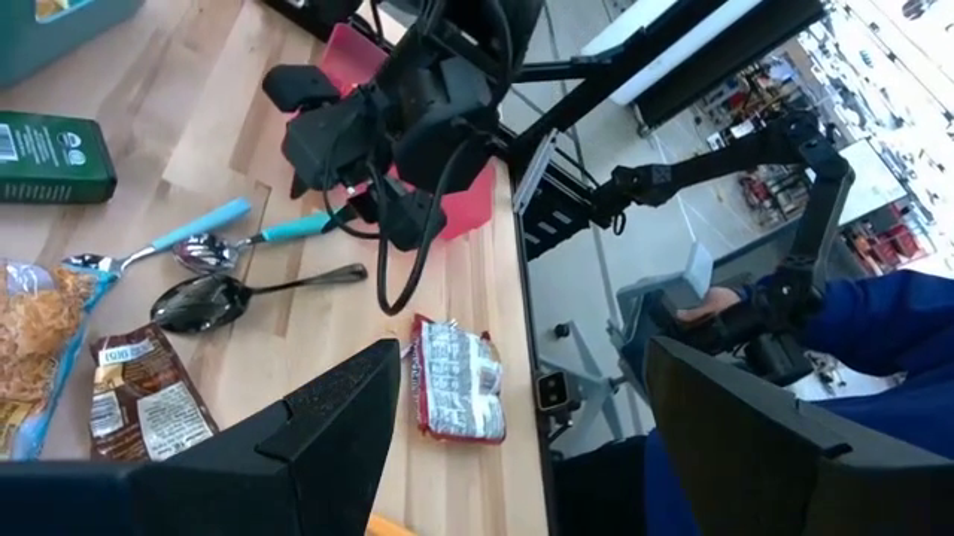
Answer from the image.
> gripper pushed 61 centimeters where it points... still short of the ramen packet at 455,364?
No.
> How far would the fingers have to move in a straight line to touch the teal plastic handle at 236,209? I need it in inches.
15.9
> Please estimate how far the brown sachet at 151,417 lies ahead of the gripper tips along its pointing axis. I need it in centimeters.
16.5
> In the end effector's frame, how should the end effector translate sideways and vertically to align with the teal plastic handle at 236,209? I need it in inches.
left by 9.1; down by 1.5
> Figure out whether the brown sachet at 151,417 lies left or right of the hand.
left
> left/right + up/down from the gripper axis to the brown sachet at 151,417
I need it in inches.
left by 8.9; down by 5.5
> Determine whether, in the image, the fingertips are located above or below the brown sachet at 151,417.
Above.
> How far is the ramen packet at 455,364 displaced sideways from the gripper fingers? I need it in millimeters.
left by 38
